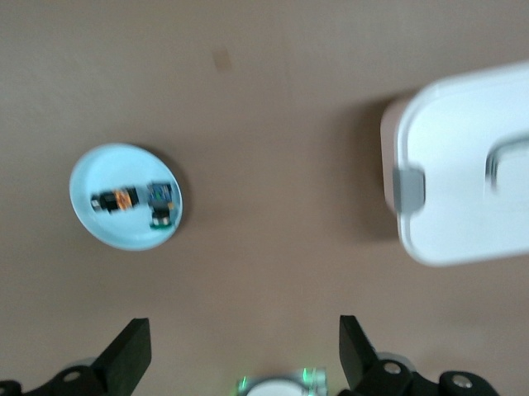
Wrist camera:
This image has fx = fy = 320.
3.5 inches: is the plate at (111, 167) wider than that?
yes
